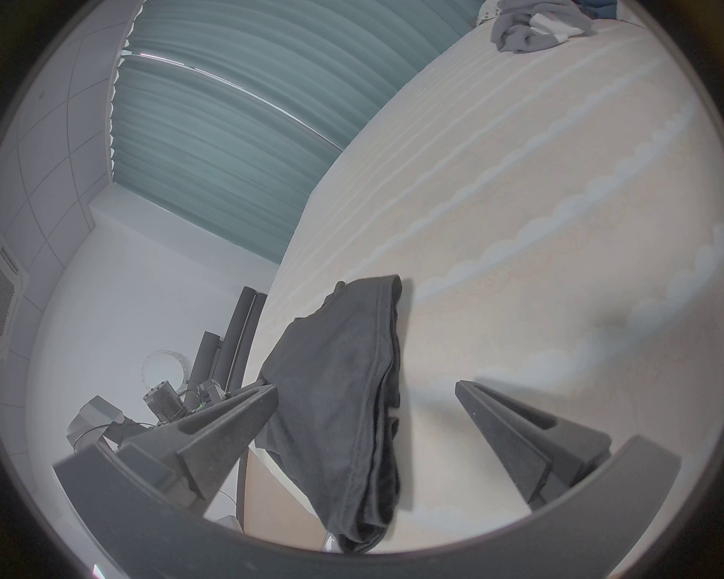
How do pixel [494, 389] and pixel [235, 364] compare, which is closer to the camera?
Pixel [494, 389].
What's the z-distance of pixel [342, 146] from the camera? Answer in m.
Approximately 1.27 metres.
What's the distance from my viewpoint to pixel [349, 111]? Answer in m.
Approximately 1.05 metres.
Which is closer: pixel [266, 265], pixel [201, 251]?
Pixel [201, 251].
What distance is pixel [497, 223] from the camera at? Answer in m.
Approximately 0.11 metres.
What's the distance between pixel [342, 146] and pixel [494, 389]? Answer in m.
Approximately 1.65 metres.
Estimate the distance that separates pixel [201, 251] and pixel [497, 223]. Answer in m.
Approximately 2.55 metres.
